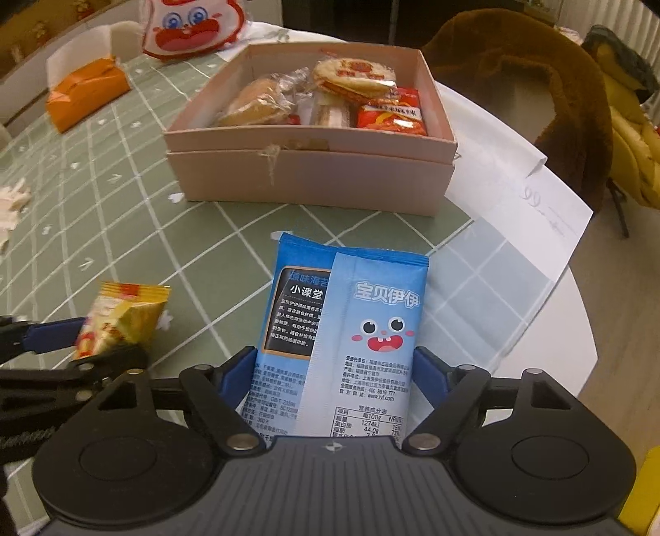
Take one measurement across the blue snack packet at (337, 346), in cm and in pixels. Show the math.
Real size ≈ 6.8 cm
Opposite edges: (261, 334), (412, 358)
Size in the image = √((412 − 261)² + (358 − 334)²) = 153 px
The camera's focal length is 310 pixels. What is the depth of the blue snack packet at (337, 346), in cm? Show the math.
Distance from the camera = focal length × real size / size in the image = 310 × 6.8 / 153 = 13.8 cm
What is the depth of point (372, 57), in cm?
27.2
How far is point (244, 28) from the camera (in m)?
0.41
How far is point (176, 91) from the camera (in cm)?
34.5
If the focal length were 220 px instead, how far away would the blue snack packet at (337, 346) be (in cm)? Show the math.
Distance from the camera = focal length × real size / size in the image = 220 × 6.8 / 153 = 9.8 cm
